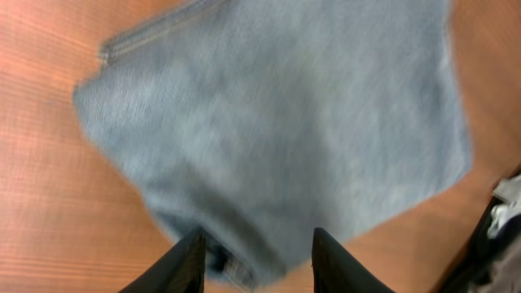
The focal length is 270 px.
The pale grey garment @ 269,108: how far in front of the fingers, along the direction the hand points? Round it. 5 in
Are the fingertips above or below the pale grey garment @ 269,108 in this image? below
